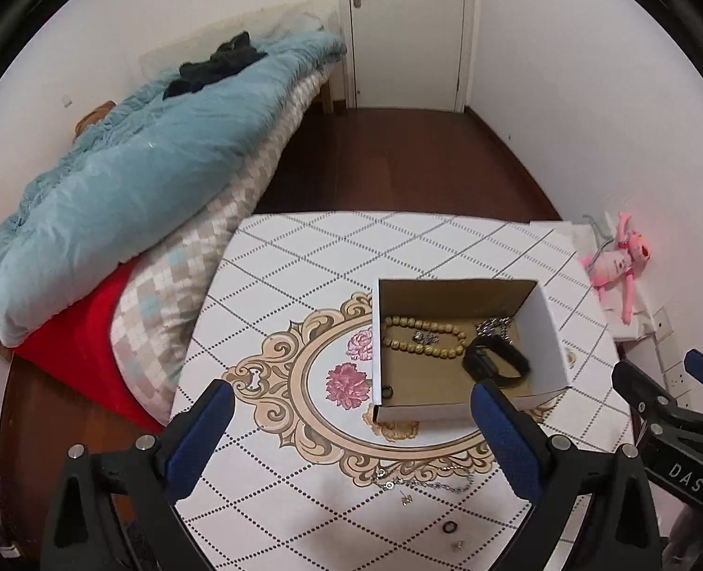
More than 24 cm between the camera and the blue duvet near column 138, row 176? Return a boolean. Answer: true
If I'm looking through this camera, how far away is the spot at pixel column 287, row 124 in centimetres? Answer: The photo places the spot at pixel column 287, row 124 at a depth of 74.0 cm.
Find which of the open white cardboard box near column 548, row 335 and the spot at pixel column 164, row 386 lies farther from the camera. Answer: Of the open white cardboard box near column 548, row 335 and the spot at pixel column 164, row 386, the one with the larger depth is the spot at pixel column 164, row 386.
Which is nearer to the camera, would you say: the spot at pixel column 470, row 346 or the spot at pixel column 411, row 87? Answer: Of the spot at pixel column 470, row 346 and the spot at pixel column 411, row 87, the one in front from the camera's view is the spot at pixel column 470, row 346.
